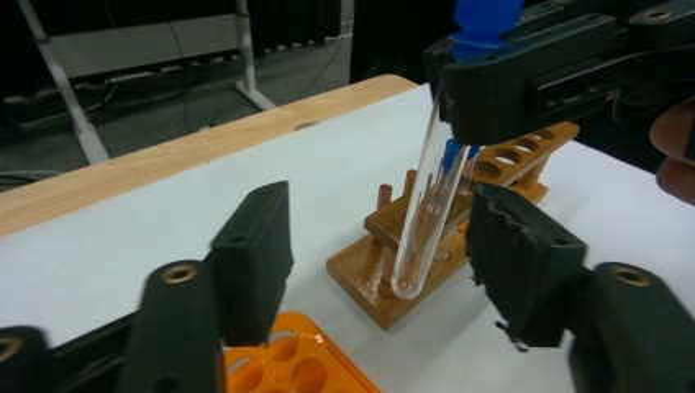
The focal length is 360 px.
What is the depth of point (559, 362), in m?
0.242
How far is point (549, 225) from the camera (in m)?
0.076
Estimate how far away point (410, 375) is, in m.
0.229
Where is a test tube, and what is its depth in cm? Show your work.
Location: (443, 159)
Edges: (411, 193), (449, 203)
Apparent span = sqrt((449 - 411)^2 + (203 - 193)^2) = 39 px
Real span: about 1.3 cm
Depth = focal length * real span / apparent span = 360 * 1.3 / 39 = 12.0 cm
